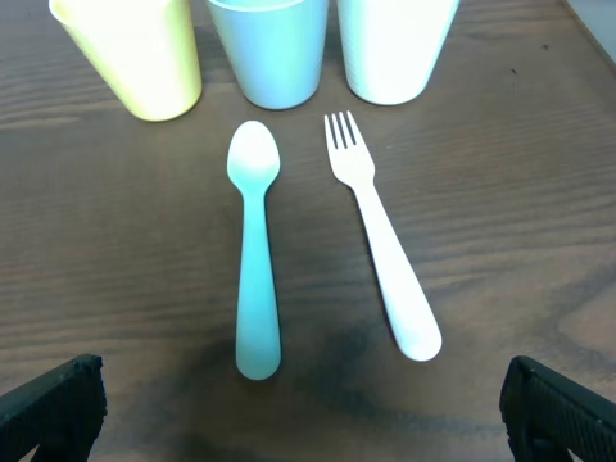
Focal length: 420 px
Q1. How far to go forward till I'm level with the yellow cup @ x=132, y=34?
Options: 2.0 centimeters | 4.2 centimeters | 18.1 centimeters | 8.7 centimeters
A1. 18.1 centimeters

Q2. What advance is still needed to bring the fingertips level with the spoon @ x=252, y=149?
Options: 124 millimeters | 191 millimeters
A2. 191 millimeters

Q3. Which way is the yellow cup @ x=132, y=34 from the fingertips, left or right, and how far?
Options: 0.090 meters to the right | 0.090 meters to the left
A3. 0.090 meters to the left

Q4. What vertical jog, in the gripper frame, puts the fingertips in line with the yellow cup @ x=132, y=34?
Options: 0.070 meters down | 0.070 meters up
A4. 0.070 meters up

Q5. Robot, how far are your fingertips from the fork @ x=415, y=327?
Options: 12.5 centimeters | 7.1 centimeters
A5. 12.5 centimeters

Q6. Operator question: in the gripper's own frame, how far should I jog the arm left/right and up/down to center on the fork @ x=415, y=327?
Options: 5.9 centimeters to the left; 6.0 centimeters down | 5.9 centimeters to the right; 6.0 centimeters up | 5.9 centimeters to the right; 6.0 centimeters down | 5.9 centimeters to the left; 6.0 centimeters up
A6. 5.9 centimeters to the right; 6.0 centimeters down

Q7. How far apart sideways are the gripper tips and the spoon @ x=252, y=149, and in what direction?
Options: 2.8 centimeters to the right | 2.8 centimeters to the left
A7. 2.8 centimeters to the left

